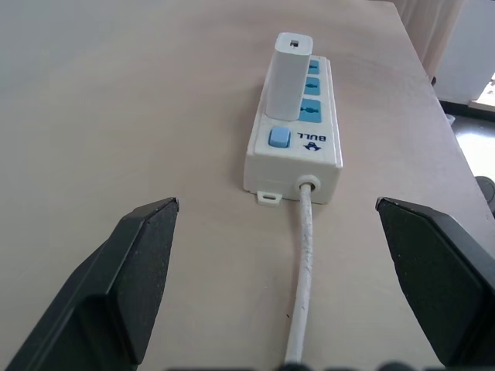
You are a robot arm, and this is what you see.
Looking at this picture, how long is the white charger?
5.3 cm
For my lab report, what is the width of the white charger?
2.3 cm
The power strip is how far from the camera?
17.8 cm
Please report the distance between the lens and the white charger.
17.5 cm
